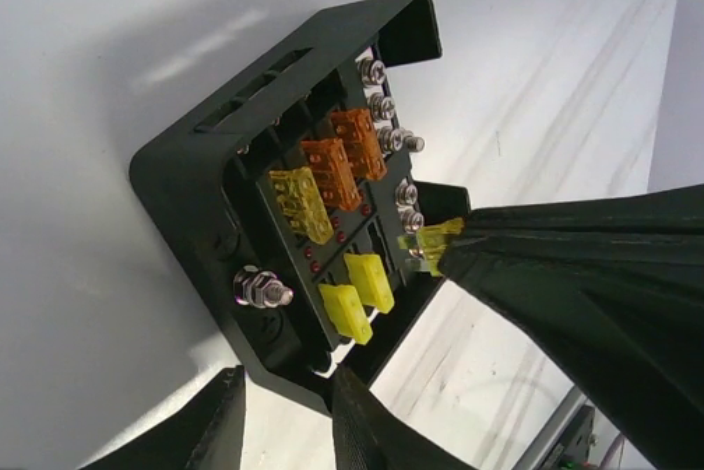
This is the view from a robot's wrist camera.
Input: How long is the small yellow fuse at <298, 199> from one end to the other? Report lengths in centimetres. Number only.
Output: 1.8
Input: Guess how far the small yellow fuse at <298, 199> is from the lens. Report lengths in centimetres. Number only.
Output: 12.4
